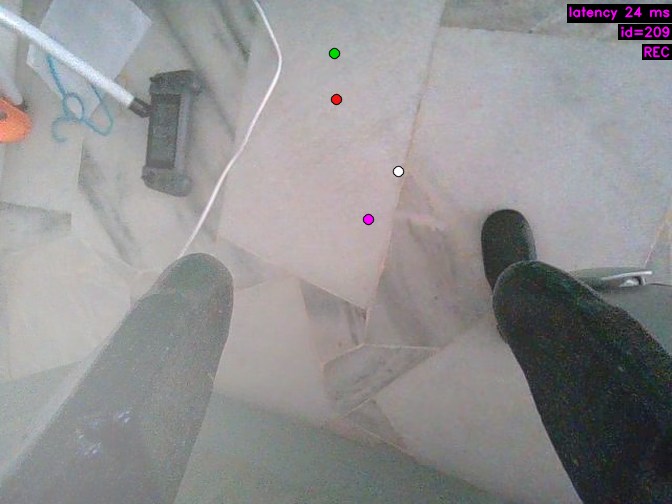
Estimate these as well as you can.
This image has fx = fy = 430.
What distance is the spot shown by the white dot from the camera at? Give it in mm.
648mm
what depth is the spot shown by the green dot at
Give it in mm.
650mm
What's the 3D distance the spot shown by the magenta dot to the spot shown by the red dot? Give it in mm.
193mm
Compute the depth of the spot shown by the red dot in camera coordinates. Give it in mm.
658mm
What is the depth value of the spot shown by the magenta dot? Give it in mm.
672mm
